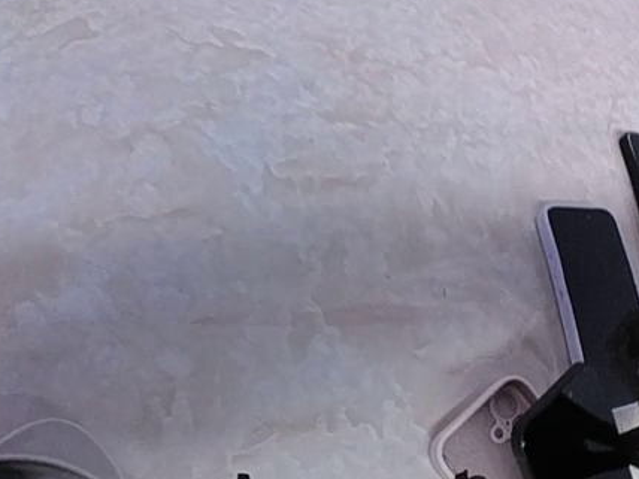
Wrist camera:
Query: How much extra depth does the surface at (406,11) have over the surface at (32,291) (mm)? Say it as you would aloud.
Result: one hundred sixty-six millimetres
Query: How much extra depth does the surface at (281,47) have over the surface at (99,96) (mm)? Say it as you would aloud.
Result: fifty-three millimetres
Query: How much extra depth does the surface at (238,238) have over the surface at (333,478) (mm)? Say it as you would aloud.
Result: forty-four millimetres
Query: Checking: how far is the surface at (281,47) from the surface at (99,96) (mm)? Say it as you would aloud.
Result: one hundred thirty-three millimetres
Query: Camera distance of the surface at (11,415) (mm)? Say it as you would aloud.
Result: two hundred twenty-one millimetres
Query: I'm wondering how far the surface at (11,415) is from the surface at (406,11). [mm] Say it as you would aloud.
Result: four hundred ten millimetres
